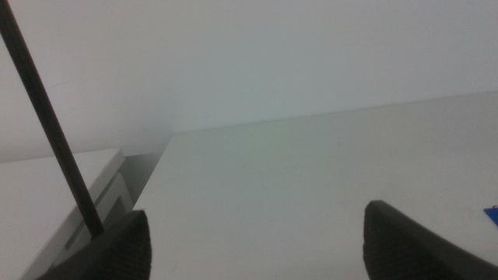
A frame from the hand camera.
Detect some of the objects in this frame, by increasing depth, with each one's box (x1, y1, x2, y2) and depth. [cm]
1. blue object: [483, 205, 498, 226], 35.2 cm
2. white cabinet: [0, 149, 132, 280], 44.6 cm

